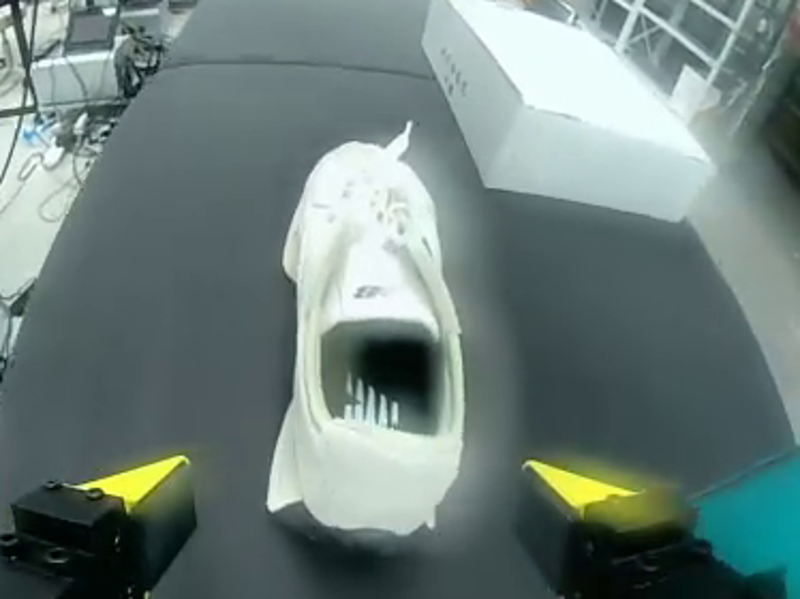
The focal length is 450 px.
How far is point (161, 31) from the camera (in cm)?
188.5
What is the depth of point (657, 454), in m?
0.28
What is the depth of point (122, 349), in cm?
26.6
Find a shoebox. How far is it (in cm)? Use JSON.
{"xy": [559, 118], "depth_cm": 35.3}
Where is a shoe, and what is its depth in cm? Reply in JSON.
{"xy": [368, 443], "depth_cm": 15.0}
